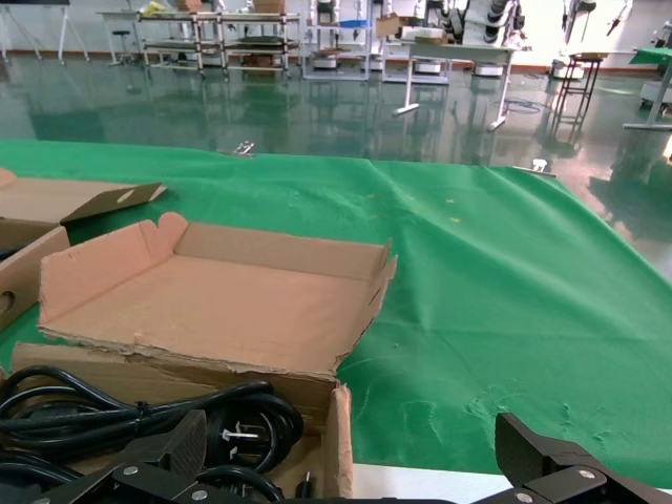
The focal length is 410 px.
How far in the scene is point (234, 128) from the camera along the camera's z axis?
3.126 meters

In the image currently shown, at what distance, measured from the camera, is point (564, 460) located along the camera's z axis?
0.354 ft

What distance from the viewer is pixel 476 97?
12.571 feet

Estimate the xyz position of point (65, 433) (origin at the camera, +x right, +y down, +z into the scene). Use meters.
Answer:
(-0.167, 0.110, 0.249)

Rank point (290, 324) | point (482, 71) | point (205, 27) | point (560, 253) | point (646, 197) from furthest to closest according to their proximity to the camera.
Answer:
point (205, 27)
point (482, 71)
point (646, 197)
point (560, 253)
point (290, 324)

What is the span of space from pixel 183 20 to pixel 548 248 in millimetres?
5105

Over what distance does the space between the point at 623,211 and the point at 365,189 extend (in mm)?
2107

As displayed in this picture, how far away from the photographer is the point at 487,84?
4.167 meters

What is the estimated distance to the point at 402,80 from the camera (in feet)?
13.574

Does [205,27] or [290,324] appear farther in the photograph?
[205,27]

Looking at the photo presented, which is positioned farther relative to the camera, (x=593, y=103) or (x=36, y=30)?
(x=36, y=30)

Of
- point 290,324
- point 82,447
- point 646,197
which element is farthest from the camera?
point 646,197

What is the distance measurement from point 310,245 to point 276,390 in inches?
8.01

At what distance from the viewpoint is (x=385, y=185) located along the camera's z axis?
61.7 cm

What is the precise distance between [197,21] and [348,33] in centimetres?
162.0

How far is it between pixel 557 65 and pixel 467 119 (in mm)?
1705

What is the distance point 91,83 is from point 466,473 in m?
5.114

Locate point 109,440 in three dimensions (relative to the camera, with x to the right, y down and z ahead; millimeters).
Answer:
(-139, 114, 248)

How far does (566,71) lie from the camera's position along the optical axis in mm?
4065

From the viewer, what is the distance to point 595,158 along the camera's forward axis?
274.1 cm

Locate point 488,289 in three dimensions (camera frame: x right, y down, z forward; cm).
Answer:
(15.0, 3.5, 40.8)

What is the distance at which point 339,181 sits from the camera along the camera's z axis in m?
0.630

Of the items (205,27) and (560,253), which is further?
(205,27)
